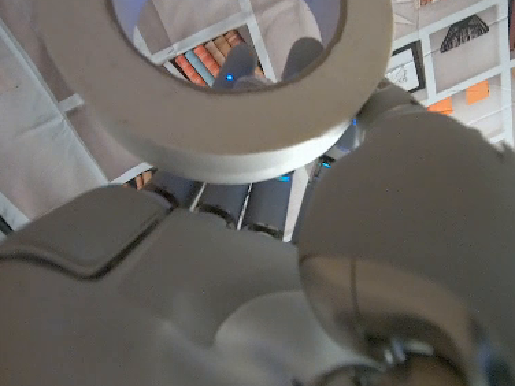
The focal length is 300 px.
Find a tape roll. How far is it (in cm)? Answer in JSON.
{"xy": [221, 136], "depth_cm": 7.9}
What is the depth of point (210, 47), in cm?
54.8
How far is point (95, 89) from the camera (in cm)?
7.9
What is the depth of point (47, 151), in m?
0.556
